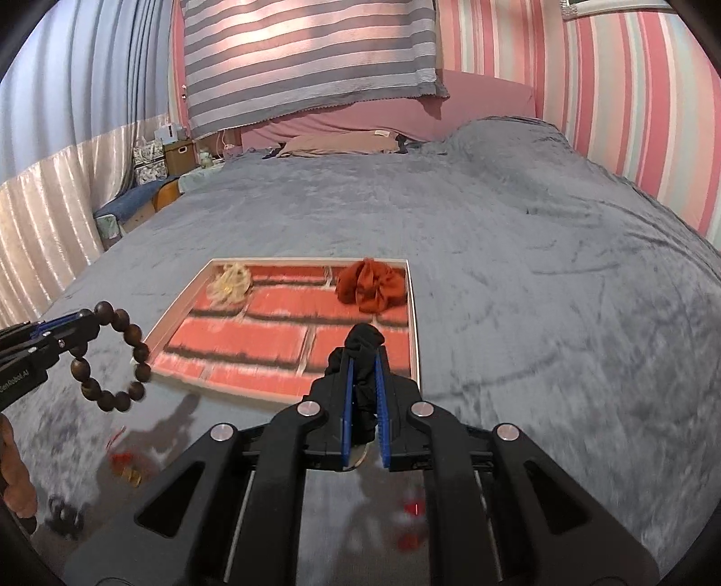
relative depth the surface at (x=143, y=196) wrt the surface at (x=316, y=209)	68.3 cm.
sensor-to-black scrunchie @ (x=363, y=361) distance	10.9 cm.
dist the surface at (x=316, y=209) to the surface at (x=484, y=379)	55.9 cm.
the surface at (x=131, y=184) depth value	145.4 cm.
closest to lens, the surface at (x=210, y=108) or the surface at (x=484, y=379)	The surface at (x=484, y=379).
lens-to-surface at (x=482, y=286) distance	40.7 cm.
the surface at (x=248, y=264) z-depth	43.0 cm.
